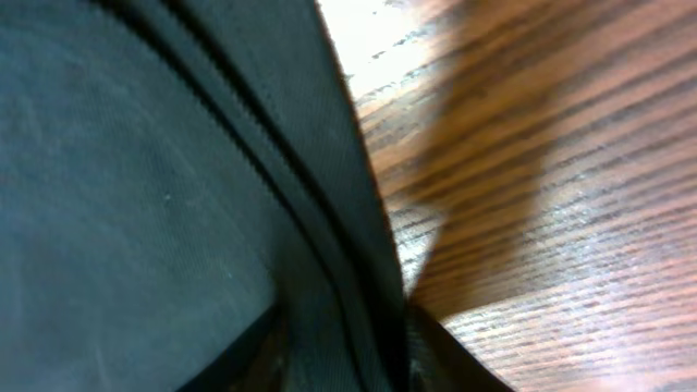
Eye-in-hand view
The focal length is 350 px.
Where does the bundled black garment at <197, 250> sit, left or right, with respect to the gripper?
left
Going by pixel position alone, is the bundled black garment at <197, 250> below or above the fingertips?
above
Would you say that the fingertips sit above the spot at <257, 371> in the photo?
yes
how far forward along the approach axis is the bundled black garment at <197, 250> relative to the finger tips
about 0.7 centimetres
